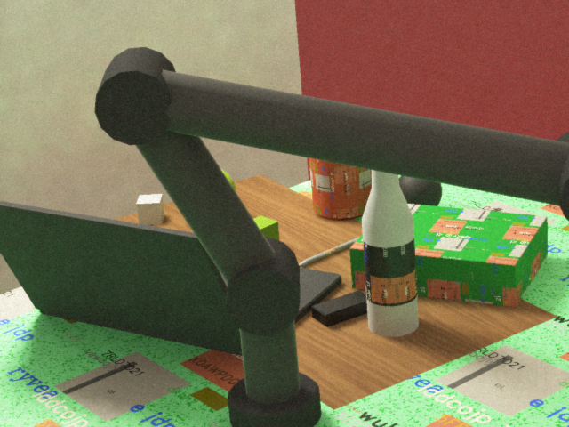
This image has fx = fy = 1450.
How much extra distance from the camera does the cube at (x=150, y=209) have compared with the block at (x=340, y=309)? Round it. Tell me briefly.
Looks like 1 ft.

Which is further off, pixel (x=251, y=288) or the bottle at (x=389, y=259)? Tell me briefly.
Farther: the bottle at (x=389, y=259)

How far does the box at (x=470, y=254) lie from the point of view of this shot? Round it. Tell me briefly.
6 ft or so.

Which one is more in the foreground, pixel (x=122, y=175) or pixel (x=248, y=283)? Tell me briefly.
Pixel (x=248, y=283).

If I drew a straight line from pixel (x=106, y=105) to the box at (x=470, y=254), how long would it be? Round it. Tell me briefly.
Roughly 2 ft.

